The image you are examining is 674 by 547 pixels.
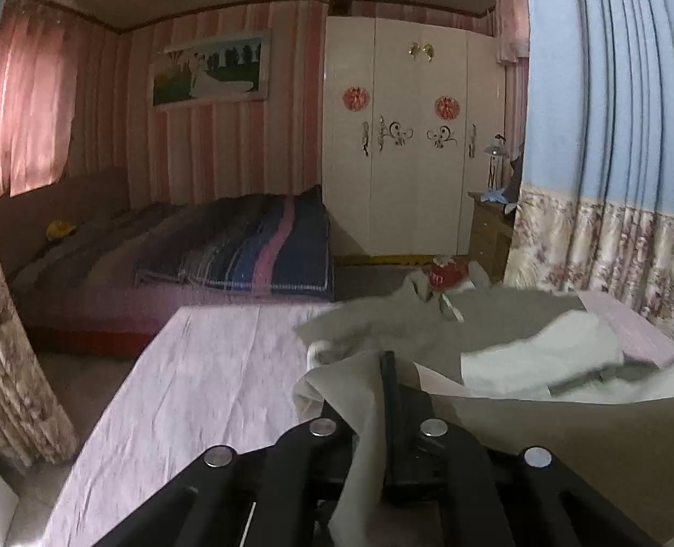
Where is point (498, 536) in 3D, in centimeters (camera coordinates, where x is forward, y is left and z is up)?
(4.2, -2.8, -4.9)

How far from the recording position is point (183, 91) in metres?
2.769

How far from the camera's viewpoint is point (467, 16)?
8.309 ft

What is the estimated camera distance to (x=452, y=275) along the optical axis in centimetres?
216.0

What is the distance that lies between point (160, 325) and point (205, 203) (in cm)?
174.1

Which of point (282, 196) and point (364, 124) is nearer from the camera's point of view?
point (364, 124)

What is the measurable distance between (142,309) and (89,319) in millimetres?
400

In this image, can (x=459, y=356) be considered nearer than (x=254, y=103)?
Yes

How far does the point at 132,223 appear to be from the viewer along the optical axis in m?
2.309

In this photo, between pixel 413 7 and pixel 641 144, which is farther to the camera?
pixel 413 7

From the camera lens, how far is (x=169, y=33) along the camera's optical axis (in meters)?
2.487

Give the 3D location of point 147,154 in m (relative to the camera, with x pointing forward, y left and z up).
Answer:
(2.970, 2.033, 1.252)

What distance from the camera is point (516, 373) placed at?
1.179ft

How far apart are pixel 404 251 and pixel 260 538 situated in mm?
2924

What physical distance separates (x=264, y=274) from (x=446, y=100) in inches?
84.79

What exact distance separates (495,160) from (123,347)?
302.5 centimetres

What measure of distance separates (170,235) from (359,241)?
61.27 inches

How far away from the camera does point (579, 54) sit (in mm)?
458

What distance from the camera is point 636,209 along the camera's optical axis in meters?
0.599

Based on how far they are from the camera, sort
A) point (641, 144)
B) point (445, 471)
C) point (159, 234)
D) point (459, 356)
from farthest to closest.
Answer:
1. point (159, 234)
2. point (641, 144)
3. point (459, 356)
4. point (445, 471)

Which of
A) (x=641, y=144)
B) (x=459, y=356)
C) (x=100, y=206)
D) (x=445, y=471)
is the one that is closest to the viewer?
(x=445, y=471)

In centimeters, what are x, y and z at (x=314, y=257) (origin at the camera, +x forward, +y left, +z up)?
(153.6, 10.5, 7.5)

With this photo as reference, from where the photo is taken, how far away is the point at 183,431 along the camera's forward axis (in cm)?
35.0
